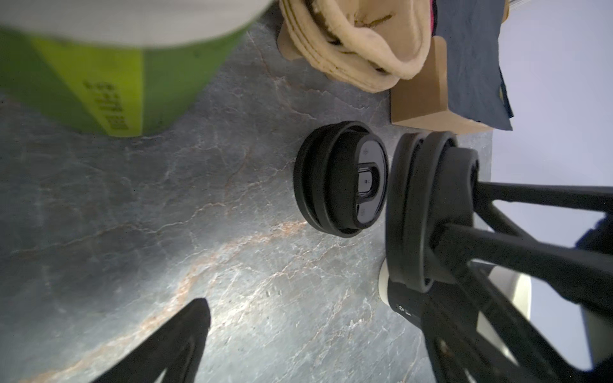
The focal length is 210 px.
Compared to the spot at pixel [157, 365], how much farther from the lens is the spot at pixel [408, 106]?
0.16 metres

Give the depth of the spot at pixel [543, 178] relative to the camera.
0.44 metres

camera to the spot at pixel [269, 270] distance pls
0.16 metres

